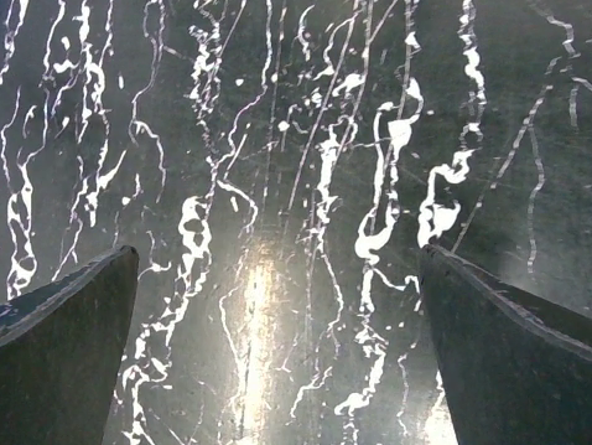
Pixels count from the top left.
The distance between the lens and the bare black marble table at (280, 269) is 334 mm.
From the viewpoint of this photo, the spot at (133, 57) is 375 mm away.
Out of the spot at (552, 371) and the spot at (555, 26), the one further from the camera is the spot at (555, 26).
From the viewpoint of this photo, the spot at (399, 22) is 319 mm away.
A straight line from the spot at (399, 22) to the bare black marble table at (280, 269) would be 184 mm long.
